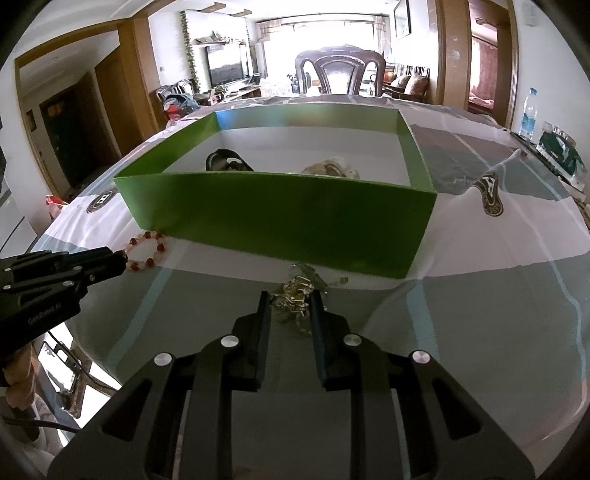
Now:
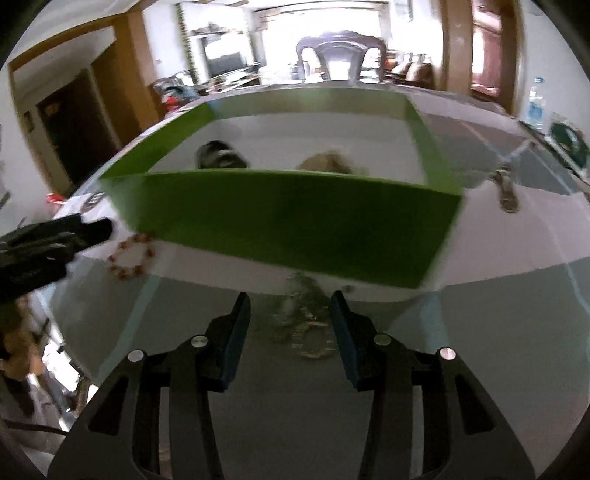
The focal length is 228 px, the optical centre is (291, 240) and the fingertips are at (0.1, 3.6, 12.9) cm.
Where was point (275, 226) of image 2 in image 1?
[278, 222]
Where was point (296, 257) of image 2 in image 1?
[296, 251]
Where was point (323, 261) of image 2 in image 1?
[319, 254]
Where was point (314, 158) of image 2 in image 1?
[313, 167]
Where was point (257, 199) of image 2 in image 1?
[263, 198]
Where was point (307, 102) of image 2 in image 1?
[307, 116]
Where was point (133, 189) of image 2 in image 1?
[146, 190]
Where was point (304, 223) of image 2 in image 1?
[303, 220]
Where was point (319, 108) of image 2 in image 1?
[318, 121]
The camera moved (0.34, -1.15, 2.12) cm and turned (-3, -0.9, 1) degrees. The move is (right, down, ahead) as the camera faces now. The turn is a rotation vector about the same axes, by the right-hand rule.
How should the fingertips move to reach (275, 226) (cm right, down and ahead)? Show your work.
Match in image 1: (278, 222)
Lens distortion: small
With the camera's turn undone = (278, 222) rotated by (3, 0.9, -1) degrees = (281, 210)
Disparity in y = 210 - 226 = -16 px
Pixels from centre = 210 - 240 = -30 px
Depth = (focal length * move down - pixels from centre * move ahead) / disparity = (228 * (-1.15) - (-30) * 2.12) / (-16) = (-262.2 - (-63.6)) / (-16) = -198.6 / (-16) = 12.4 cm
Right of the camera = (x - centre x) * depth / focal length = (275 - 291) * 12.4 / 228 = -0.9 cm
Down from the camera = (y - centre y) * depth / focal length = (226 - 240) * 12.4 / 228 = -0.8 cm
From the fingertips = (right, down, depth) - fingertips = (-0.9, -0.8, 12.4) - (0.1, 3.6, 12.9) = (-1.0, -4.4, -0.5) cm
Would the fingertips close on that exact spot? no
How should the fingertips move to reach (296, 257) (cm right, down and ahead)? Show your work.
Match in image 1: (296, 251)
Lens distortion: small
With the camera's turn undone = (296, 251) rotated by (3, 0.9, -1) degrees = (300, 239)
Disparity in y = 239 - 257 = -18 px
Pixels from centre = 239 - 240 = -1 px
Depth = (focal length * move down - pixels from centre * move ahead) / disparity = (228 * (-1.15) - (-1) * 2.12) / (-18) = (-262.2 - (-2.12)) / (-18) = -260.08 / (-18) = 14.4 cm
Right of the camera = (x - centre x) * depth / focal length = (296 - 291) * 14.4 / 228 = 0.3 cm
Down from the camera = (y - centre y) * depth / focal length = (257 - 240) * 14.4 / 228 = 1.1 cm
From the fingertips = (right, down, depth) - fingertips = (0.3, 1.1, 14.4) - (0.1, 3.6, 12.9) = (0.2, -2.5, 1.5) cm
Would the fingertips close on that exact spot? no
